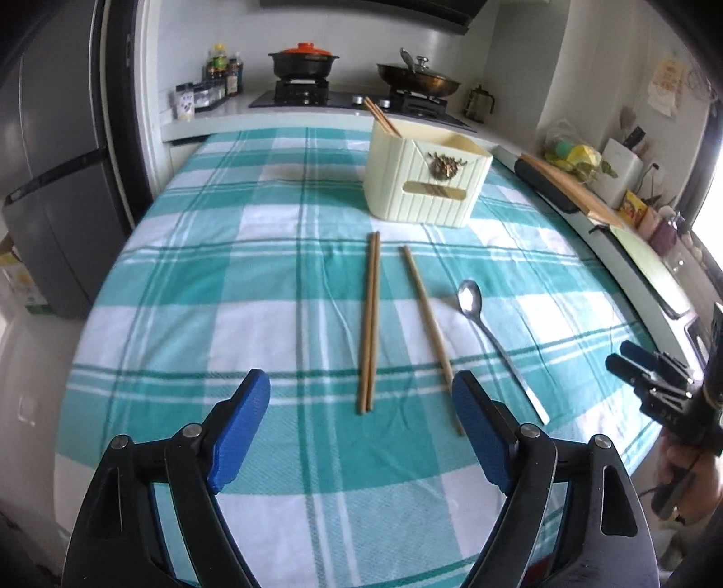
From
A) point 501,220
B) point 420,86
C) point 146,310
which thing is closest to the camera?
point 146,310

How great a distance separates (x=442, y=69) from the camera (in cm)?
94.1

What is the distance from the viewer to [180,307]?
9.38 inches

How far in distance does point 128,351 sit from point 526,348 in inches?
16.17

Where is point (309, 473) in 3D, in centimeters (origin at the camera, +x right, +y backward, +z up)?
(-3.5, -16.5, -12.1)

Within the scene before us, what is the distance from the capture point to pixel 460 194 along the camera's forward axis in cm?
35.8

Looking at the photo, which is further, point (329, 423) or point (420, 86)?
point (420, 86)

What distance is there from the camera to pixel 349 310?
0.27 meters

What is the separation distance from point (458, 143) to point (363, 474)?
48.0 centimetres

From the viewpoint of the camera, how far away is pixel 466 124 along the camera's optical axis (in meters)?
0.89

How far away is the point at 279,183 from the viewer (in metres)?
0.42

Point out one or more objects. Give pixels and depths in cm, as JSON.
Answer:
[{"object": "single chopstick", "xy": [429, 325], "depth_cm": 26.8}, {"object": "checked cloth", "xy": [253, 289], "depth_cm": 26.8}, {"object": "paired chopsticks", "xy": [369, 321], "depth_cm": 26.0}]

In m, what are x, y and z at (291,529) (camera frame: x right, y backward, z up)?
(-0.045, -0.134, -0.153)

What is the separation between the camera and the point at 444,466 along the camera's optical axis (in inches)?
7.03

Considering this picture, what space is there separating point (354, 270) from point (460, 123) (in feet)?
2.88

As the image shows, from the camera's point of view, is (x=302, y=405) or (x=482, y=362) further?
(x=482, y=362)

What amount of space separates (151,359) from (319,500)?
0.18 meters

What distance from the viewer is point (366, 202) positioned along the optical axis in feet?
1.35
